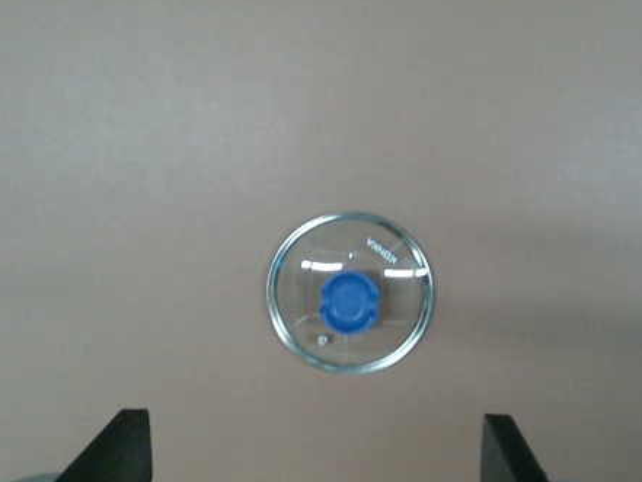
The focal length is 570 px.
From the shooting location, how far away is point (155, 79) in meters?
0.584

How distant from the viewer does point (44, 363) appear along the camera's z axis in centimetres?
62.6

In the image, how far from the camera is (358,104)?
0.572m

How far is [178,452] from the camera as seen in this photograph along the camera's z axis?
626 mm

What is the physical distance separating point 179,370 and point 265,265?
14.8 cm

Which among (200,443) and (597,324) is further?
(200,443)

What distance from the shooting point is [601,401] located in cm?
58.6

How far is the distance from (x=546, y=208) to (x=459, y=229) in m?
0.092

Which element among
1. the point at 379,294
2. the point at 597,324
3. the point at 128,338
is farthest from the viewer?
the point at 128,338

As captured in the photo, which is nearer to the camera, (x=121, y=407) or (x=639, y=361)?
(x=639, y=361)

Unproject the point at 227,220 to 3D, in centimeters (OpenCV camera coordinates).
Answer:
(-9.6, -2.1, 59.5)

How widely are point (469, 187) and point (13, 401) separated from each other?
543 millimetres

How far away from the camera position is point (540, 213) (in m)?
0.570

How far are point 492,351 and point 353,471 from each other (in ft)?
0.655

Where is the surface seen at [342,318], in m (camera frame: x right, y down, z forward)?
(0.021, 0.073, 0.539)

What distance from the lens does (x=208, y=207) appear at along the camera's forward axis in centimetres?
59.4

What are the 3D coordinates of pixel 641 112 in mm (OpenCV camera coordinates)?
(326, -130, 551)

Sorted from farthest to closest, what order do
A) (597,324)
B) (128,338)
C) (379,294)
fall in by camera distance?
(128,338)
(597,324)
(379,294)

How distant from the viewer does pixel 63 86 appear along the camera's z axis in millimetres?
592

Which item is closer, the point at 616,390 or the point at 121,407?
the point at 616,390

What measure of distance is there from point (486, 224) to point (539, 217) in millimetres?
55

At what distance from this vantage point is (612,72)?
1.802 feet

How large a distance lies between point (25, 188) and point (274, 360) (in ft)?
1.044
